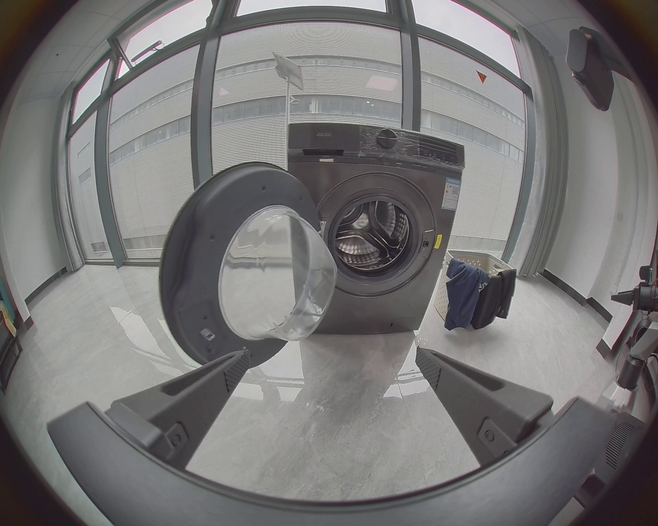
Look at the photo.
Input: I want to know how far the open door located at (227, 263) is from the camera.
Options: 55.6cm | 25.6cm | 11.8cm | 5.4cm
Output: 25.6cm
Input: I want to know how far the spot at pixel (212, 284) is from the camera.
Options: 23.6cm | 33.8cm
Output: 23.6cm
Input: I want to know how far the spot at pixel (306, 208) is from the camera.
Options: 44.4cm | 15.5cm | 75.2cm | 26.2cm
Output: 44.4cm
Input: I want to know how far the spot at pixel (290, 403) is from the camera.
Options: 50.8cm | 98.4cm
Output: 50.8cm
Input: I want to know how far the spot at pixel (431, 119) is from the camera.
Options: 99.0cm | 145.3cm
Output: 99.0cm
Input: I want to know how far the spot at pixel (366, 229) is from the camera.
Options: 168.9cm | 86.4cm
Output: 86.4cm
